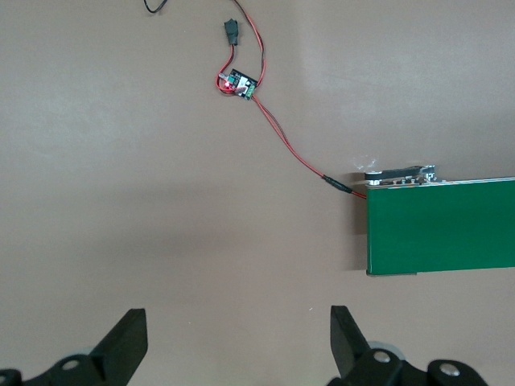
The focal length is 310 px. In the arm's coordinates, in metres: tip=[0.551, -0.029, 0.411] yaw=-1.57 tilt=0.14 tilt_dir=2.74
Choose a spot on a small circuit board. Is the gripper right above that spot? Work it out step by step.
Small circuit board: pixel (236, 80)
Going straight down, the gripper lands at: (266, 181)
Error right in the image ≈ -0.049 m
Error up in the image ≈ 0.175 m
Image right, in the arm's axes = (cos(yaw), sin(yaw)) = (cos(-1.57), sin(-1.57)) = (0.001, -1.000)
Image up, in the arm's axes = (-sin(yaw), cos(yaw)) = (1.000, 0.001)
Move = error right * image right + error up * image up = -0.049 * (0.001, -1.000) + 0.175 * (1.000, 0.001) = (0.175, 0.049) m
New position = tip + move = (0.551, -0.029) + (0.175, 0.049) = (0.726, 0.020) m
Length of the move = sqrt(0.175^2 + 0.049^2) = 0.182 m
Lined up (within 0.02 m)? 0.182 >= 0.02, so no
